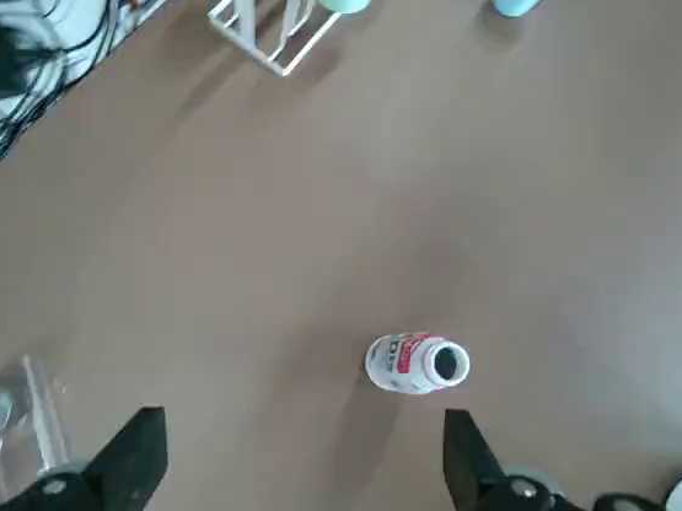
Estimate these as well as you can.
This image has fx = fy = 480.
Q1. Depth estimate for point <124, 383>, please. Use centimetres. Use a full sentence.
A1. The distance between the lens and point <124, 383> is 54.2 centimetres.

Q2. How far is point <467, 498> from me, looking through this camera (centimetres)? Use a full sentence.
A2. The range from the camera to point <467, 498> is 11.2 centimetres.

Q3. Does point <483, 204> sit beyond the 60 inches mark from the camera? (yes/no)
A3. no

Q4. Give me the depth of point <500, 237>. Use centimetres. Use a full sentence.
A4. The distance between the lens and point <500, 237> is 66.4 centimetres.

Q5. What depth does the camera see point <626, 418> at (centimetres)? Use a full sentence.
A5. In camera coordinates, point <626, 418> has a depth of 63.8 centimetres.

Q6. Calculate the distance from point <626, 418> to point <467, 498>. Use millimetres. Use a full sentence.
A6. Measured in 3D, the distance from point <626, 418> to point <467, 498> is 654 millimetres.

